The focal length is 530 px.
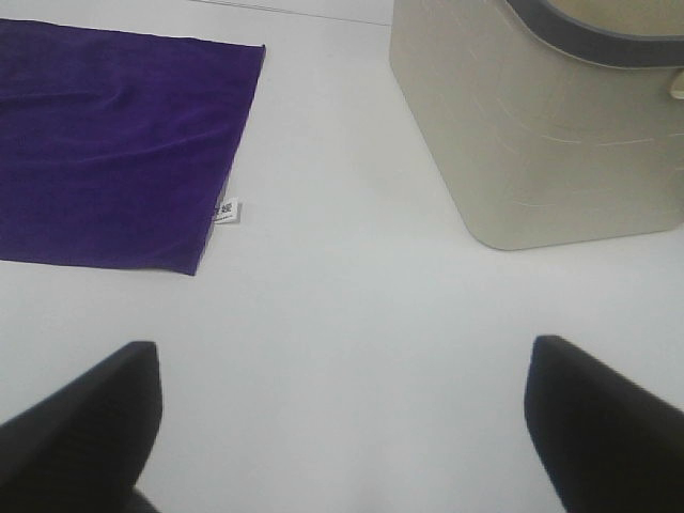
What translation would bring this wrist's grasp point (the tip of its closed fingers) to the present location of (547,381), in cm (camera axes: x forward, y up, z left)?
(-1.0, 0.2, -4.2)

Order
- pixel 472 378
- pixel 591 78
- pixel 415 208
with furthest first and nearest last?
pixel 415 208
pixel 472 378
pixel 591 78

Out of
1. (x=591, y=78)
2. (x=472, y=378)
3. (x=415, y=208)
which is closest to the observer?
(x=591, y=78)

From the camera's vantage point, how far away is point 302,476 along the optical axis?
1.028ft

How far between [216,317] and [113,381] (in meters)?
0.284

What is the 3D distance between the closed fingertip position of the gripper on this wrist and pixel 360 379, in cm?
24.2

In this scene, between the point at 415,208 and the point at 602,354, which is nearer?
the point at 602,354

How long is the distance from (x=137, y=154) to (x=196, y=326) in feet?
0.605

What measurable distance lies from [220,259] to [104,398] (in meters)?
0.320

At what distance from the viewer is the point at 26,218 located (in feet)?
1.383

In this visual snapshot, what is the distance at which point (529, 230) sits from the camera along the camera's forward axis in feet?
1.337

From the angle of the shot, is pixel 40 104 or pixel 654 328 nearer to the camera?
pixel 654 328

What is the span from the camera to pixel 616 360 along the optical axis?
0.377 m

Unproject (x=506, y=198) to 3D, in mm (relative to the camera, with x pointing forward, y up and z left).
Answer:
(383, 29, -117)

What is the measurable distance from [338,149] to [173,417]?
273mm

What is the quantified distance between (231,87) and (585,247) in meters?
0.368

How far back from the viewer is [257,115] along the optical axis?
52.0 centimetres

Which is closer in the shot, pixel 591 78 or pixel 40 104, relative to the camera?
pixel 591 78

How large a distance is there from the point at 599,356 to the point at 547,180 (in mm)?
130

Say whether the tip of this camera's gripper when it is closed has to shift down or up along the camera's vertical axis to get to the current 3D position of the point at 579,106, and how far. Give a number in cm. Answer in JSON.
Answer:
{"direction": "up", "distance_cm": 10.8}

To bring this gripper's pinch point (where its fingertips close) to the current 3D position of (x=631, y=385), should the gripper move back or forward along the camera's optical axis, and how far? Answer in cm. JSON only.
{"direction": "back", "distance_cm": 2.8}

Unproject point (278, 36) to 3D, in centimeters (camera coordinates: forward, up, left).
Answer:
(61.3, 23.0, 7.3)

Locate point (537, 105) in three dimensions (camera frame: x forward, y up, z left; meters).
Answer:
(0.325, 0.080, -0.118)

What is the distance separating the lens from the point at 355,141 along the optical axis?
50.5 centimetres

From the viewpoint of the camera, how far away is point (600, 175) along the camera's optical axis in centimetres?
36.8

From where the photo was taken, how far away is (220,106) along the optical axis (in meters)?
0.527

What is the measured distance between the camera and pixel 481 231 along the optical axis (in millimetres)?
424
